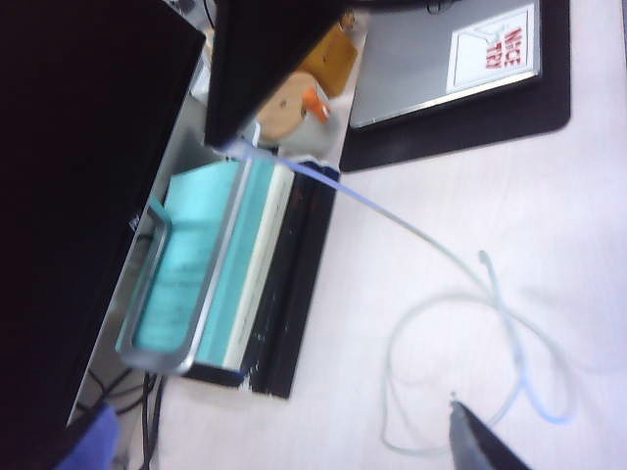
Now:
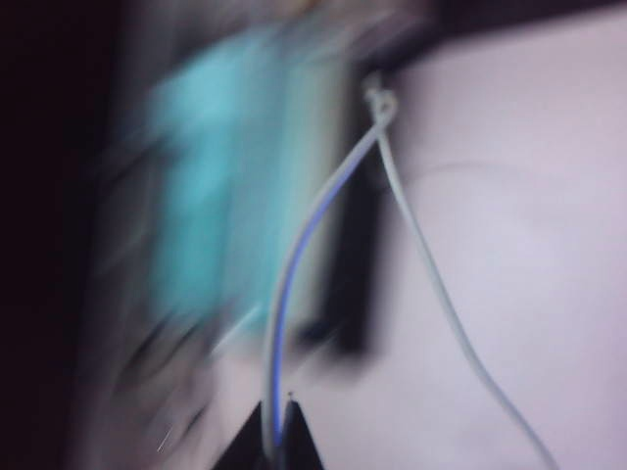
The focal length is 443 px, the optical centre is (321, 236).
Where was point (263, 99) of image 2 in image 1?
[230, 199]
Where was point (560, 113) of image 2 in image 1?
[410, 213]
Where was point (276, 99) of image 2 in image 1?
[239, 200]
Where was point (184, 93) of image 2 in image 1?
[176, 197]
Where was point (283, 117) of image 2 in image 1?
[243, 210]
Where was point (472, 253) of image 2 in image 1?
[362, 300]
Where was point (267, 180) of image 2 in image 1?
[229, 250]
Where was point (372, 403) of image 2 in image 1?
[295, 417]
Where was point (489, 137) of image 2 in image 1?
[373, 228]
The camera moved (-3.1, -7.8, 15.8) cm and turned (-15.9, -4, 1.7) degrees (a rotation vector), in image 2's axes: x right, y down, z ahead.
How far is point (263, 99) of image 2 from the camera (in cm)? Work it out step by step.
In image 1: (230, 199)
Lens distortion: small
Corrected for the turn = (230, 199) rotated by (15.9, 4, -1.7) degrees = (254, 73)
Shift in y = 73 - 99 = -26 px
Pixels from centre = 73 - 236 = -163 px
Depth = (focal length * move down - pixels from centre * move ahead) / shift = (443 * (-7.8) - (-163) * 15.8) / (-26) = (-3455.4 - (-2575.4)) / (-26) = -880 / (-26) = 33.8 cm
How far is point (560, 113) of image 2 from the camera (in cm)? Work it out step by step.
In image 1: (410, 213)
Lens distortion: small
Corrected for the turn = (410, 213) rotated by (15.9, 4, -1.7) degrees = (446, 80)
Shift in x = 446 - 560 = -114 px
Pixels from centre = 446 - 321 = 125 px
Depth = (focal length * move right - pixels from centre * move ahead) / shift = (443 * (-3.1) - 125 * 15.8) / (-114) = (-1373.3 - 1975) / (-114) = -3348.3 / (-114) = 29.4 cm
